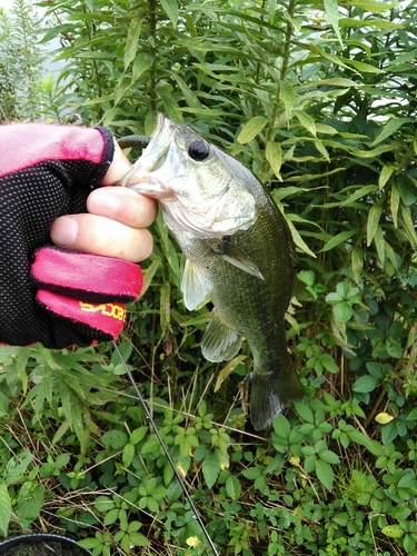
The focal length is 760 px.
true width of the green leaf at column 132, row 39:
1.4 centimeters.
